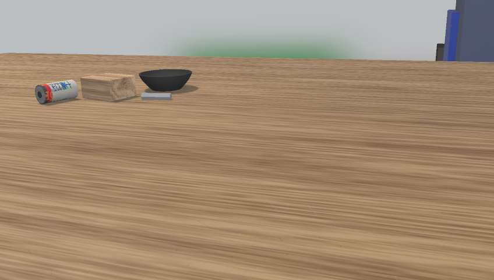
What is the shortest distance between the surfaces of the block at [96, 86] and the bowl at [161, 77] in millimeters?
22 mm.
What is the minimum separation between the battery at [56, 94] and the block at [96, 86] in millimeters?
7 mm.
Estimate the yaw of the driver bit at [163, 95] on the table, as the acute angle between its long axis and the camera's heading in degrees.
81 deg.
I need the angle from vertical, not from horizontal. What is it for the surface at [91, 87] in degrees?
0 deg.
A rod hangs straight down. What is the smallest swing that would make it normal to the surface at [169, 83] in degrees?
54 deg.
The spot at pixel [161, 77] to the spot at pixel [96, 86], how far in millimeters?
91 mm.
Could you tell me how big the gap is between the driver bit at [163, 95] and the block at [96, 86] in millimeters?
24 mm.
